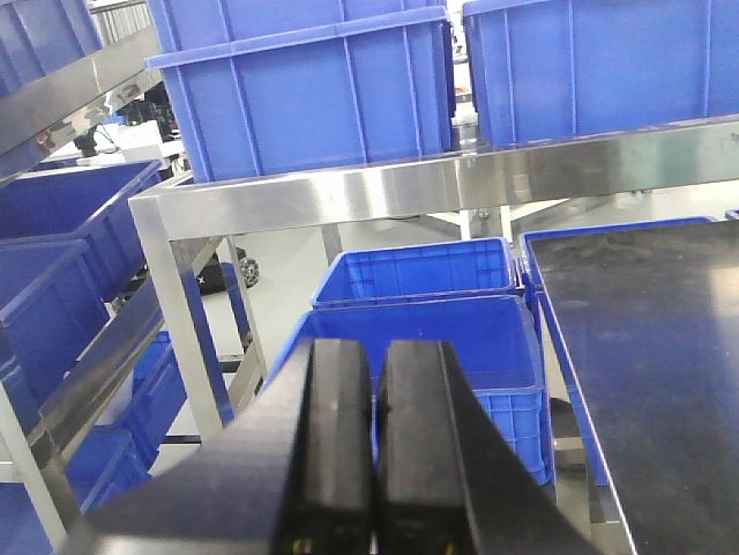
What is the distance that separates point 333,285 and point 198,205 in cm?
66.1

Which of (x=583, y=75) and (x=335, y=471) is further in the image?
(x=583, y=75)

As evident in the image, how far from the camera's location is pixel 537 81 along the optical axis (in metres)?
0.627

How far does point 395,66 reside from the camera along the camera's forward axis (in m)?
0.630

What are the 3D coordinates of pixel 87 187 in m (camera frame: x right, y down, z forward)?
(-0.660, -0.154, 1.397)

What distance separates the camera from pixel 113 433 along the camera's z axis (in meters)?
1.136

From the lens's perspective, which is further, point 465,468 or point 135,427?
point 135,427

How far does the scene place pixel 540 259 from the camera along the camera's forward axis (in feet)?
1.899

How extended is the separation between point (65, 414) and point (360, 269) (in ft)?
2.530

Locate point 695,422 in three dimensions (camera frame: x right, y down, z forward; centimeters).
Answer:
(19.1, 9.7, 32.5)

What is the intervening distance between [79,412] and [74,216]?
694mm

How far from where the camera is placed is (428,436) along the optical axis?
0.281 feet

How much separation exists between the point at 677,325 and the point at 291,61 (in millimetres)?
465

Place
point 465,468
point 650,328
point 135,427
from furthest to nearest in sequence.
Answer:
point 135,427 → point 650,328 → point 465,468

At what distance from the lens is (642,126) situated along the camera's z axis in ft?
2.034

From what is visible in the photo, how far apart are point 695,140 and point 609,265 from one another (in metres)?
0.155

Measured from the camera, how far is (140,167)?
1.315 m

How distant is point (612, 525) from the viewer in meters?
0.286

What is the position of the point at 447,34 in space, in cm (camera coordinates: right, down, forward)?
(10.7, -25.9, 68.6)

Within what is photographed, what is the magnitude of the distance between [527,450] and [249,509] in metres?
0.855

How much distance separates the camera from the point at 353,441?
89 mm

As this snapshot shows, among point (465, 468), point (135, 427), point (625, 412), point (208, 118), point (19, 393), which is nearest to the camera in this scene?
point (465, 468)

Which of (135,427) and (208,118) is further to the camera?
(135,427)
